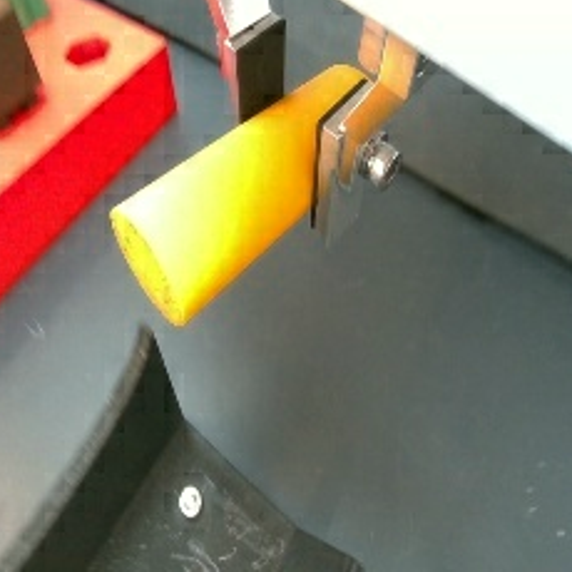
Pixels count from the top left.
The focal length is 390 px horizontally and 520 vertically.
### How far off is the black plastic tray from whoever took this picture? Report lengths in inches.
Approximately 7.4 inches.

